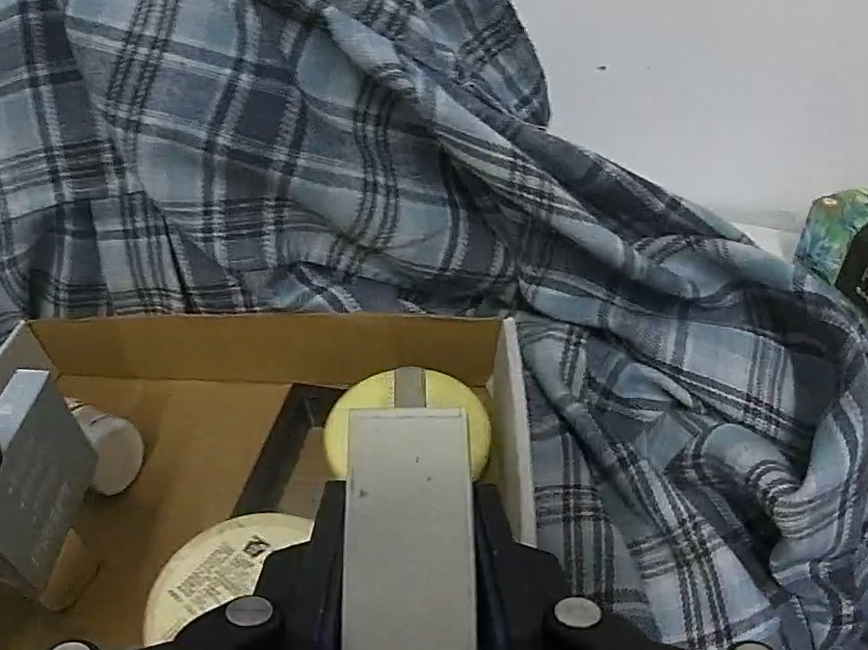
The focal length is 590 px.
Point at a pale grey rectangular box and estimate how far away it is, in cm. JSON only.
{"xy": [409, 551], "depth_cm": 8.5}
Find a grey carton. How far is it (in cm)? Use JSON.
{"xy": [35, 475], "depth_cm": 16.8}
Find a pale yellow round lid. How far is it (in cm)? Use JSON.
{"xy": [360, 421], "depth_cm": 9.6}
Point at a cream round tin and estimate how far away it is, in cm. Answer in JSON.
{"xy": [212, 572], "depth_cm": 14.9}
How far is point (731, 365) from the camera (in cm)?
19.3
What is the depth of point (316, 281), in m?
0.238
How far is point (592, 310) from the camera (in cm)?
22.3
